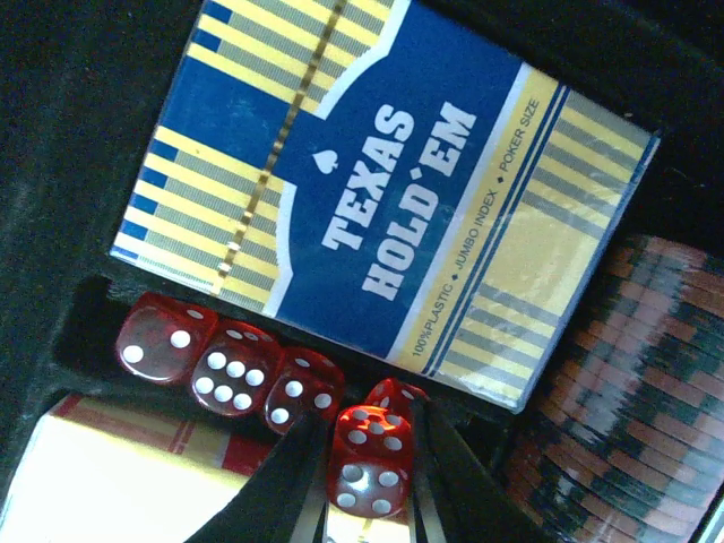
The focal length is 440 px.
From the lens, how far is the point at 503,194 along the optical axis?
3.43 inches

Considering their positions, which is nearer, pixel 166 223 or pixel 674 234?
pixel 166 223

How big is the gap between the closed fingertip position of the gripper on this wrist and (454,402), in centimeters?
2.1

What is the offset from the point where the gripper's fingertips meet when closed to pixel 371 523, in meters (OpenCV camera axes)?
(0.001, 0.021, 0.001)

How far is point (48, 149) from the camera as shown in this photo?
0.302 feet

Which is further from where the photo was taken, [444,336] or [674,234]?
[674,234]

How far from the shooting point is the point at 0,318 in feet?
0.316

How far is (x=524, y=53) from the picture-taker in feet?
0.274

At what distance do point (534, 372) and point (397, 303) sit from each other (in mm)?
35

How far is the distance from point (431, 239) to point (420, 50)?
35 mm

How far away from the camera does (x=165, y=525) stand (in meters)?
0.089

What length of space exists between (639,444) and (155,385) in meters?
0.097

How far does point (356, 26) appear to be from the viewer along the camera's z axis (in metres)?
0.078

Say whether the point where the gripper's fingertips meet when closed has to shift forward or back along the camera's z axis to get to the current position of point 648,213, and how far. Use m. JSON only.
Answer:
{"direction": "forward", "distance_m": 0.020}

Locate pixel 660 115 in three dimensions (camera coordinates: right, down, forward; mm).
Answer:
(61, -32, 90)

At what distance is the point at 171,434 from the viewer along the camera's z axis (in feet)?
0.298

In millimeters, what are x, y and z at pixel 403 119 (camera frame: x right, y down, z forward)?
(8, -28, 82)

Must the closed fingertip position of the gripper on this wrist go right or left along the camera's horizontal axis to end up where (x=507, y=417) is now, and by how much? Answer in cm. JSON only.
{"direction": "right", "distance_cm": 3.2}

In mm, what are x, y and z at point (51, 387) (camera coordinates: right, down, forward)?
(-62, 23, 87)

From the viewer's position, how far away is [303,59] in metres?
0.078

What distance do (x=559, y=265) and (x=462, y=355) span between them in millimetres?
28

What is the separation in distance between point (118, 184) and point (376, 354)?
5.9 cm

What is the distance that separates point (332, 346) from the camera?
0.095 m

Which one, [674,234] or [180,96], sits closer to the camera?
[180,96]
